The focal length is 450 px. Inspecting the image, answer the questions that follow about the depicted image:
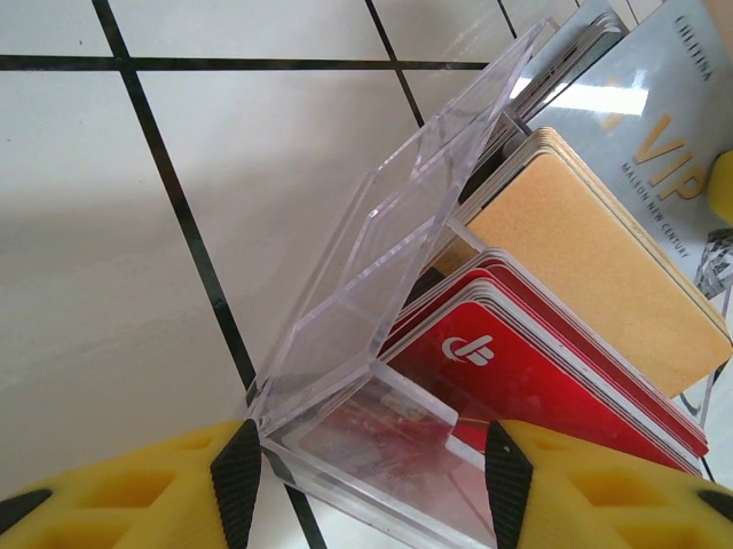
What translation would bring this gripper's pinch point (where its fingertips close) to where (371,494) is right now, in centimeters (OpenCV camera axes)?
(0.0, 2.0, 1.9)

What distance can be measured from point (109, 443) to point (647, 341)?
0.131m

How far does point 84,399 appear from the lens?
92 mm

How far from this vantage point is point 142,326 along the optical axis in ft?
0.333

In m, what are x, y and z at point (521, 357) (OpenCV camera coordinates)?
(0.032, 0.016, 0.091)

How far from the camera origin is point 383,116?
164 mm

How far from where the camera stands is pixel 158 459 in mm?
74

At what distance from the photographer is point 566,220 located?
102 millimetres

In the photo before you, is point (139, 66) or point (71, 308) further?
point (139, 66)

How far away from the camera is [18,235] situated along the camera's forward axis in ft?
0.305

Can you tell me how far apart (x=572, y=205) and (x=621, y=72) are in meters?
0.035

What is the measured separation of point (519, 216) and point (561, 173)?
1.3 centimetres

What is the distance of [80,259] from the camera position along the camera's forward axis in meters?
0.098

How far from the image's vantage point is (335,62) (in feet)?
0.518

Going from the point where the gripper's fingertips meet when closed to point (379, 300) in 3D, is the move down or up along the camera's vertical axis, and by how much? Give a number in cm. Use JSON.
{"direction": "up", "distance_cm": 3.0}

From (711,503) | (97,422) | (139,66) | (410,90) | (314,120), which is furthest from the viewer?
(410,90)

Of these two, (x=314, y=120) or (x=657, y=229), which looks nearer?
(x=657, y=229)

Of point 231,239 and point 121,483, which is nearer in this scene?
point 121,483

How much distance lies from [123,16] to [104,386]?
0.096m

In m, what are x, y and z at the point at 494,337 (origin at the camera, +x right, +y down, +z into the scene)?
(0.025, 0.012, 0.088)

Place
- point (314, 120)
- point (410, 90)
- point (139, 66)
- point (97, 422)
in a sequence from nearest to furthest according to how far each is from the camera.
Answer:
point (97, 422)
point (139, 66)
point (314, 120)
point (410, 90)

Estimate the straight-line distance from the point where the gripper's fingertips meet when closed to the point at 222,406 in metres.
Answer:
0.037

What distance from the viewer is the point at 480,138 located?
96 mm

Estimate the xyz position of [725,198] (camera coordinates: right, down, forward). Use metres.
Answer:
(0.095, -0.021, 0.118)

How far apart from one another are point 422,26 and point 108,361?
0.178 metres

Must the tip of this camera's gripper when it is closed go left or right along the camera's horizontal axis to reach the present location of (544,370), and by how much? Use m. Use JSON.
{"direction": "right", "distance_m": 0.035}

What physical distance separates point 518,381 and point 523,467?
0.079 ft
